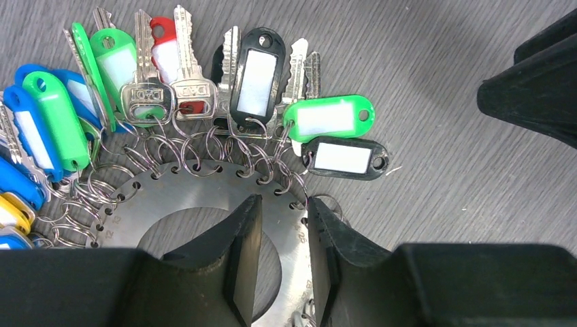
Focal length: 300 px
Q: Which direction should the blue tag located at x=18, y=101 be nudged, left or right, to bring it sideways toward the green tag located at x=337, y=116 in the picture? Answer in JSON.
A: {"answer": "right"}
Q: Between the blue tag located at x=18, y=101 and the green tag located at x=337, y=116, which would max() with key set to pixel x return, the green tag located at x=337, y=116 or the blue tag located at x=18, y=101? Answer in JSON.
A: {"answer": "the green tag"}
